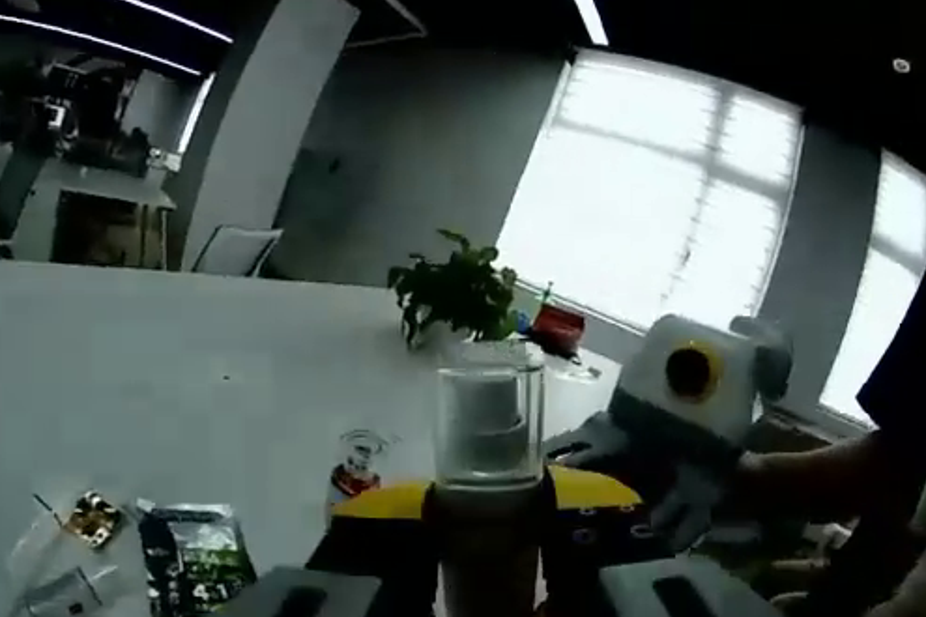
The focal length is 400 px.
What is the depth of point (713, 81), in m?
2.099
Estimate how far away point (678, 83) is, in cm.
224.8
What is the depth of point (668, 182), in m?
2.296
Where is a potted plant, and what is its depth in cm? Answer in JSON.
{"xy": [466, 294], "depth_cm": 104.3}
